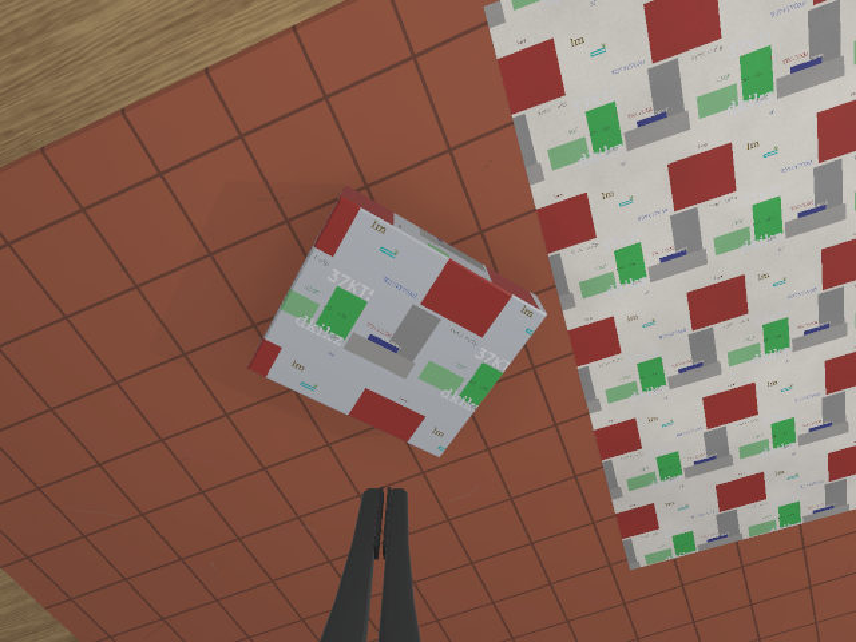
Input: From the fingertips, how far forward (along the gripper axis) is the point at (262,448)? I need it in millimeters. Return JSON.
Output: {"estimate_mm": 105}
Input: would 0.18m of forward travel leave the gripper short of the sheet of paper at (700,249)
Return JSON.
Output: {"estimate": false}
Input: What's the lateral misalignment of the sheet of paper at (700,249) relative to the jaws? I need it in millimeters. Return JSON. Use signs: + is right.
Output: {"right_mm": 128}
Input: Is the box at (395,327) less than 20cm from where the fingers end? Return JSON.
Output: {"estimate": true}
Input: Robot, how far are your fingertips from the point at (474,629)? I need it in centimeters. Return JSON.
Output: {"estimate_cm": 23.5}
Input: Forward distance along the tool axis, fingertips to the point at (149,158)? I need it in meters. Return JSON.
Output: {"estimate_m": 0.103}
